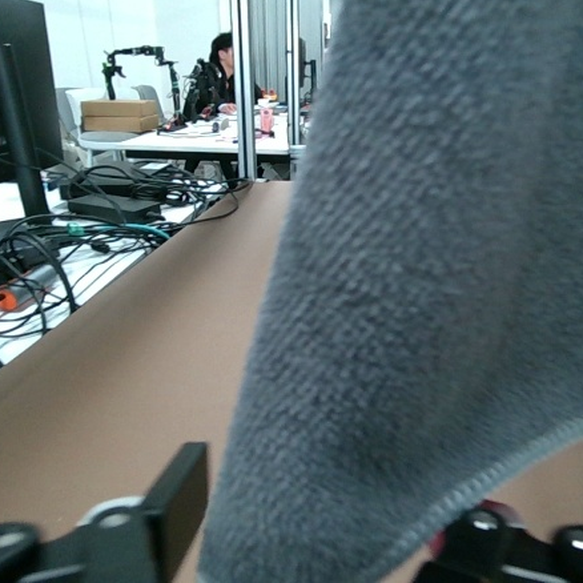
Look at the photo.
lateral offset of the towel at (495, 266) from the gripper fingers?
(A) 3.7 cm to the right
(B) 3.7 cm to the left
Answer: A
